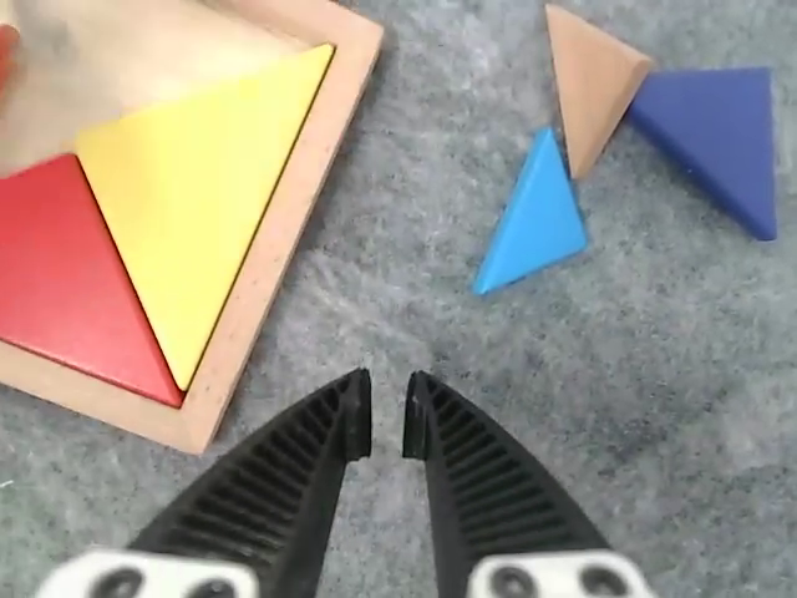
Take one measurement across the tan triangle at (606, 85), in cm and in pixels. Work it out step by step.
Actual span ≈ 2.2 cm
Edge pixels: (556, 92), (643, 80)
Span in pixels = √((643 - 556)² + (92 - 80)²) = 88 px
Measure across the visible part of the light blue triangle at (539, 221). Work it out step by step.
Actual span ≈ 2.4 cm
Edge pixels: (505, 207), (586, 240)
Span in pixels = √((586 - 505)² + (240 - 207)²) = 87 px
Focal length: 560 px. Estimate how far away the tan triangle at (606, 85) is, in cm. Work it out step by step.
Depth = focal length · actual span / span in pixels = 560 · 2.2 / 88 = 14.0 cm
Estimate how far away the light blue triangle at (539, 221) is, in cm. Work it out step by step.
Depth = focal length · actual span / span in pixels = 560 · 2.4 / 87 = 15.4 cm
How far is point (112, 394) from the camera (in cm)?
14.2
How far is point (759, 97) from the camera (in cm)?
15.8
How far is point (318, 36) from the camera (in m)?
0.14
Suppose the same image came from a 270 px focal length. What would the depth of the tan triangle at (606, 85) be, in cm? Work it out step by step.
Depth = focal length · actual span / span in pixels = 270 · 2.2 / 88 = 6.8 cm
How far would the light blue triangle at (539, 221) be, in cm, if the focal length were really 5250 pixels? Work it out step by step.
Depth = focal length · actual span / span in pixels = 5250 · 2.4 / 87 = 144.8 cm
